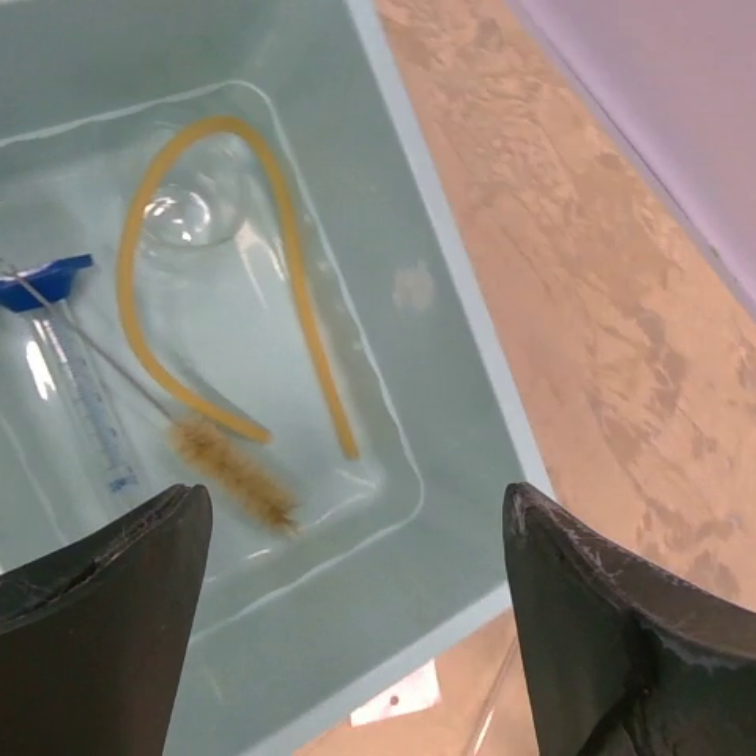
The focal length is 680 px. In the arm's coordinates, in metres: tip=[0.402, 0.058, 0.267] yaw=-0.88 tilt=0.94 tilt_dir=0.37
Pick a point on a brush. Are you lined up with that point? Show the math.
Brush: pixel (210, 452)
Spot straight below the gripper: (195, 446)
Gap right in the image ≈ 0.009 m
Gap up in the image ≈ -0.003 m
Image right, in the arm's axes = (cos(yaw), sin(yaw)) = (cos(-0.88), sin(-0.88)) = (0.637, -0.771)
Image up, in the arm's axes = (-sin(yaw), cos(yaw)) = (0.771, 0.637)
Move = gap right × image right + gap up × image up = 0.009 × (0.637, -0.771) + (-0.003) × (0.771, 0.637) = (0.003, -0.009) m
New position = tip + move = (0.402, 0.058) + (0.003, -0.009) = (0.405, 0.049) m
Distance to move = √(0.003² + (-0.009)²) = 0.009 m
Lined up (within 0.02 m)? 0.009 < 0.02, so yes
